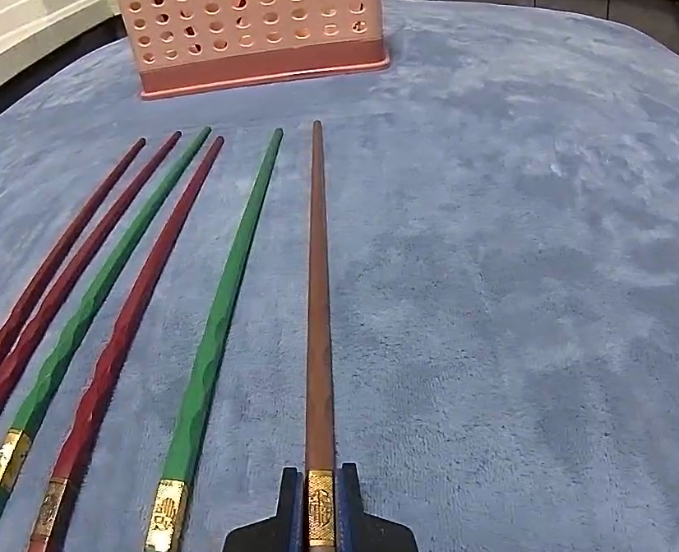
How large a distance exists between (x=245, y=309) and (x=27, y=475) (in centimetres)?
9.1

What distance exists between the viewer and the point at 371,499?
0.382 feet

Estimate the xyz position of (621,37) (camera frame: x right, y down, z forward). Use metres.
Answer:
(0.282, -0.253, 0.419)

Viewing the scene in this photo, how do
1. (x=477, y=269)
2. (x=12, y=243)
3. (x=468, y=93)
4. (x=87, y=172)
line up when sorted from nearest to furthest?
1. (x=477, y=269)
2. (x=12, y=243)
3. (x=87, y=172)
4. (x=468, y=93)

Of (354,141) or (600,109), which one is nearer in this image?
(354,141)

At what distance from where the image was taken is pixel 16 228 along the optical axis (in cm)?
23.8

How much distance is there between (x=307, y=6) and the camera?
0.308 m

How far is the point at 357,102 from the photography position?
29.3 centimetres

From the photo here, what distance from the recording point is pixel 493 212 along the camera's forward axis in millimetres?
198

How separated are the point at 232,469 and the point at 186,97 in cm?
29.5

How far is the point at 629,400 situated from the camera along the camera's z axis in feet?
0.422

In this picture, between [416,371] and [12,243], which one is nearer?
[416,371]

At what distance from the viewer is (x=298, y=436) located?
132 mm

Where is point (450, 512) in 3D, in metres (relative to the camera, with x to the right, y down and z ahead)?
(0.028, 0.056, 0.112)

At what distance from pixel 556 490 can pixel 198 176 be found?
0.204 meters

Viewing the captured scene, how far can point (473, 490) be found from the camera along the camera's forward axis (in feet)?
0.378

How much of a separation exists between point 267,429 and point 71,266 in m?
0.122

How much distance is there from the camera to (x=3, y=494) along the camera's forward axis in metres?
0.120

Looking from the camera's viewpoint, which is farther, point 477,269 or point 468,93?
point 468,93

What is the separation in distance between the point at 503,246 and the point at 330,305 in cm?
6.9

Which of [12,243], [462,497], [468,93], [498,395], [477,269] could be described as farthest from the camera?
[468,93]

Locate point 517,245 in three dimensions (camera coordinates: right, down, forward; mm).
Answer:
(66, -13, 183)

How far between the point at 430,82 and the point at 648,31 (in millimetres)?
615
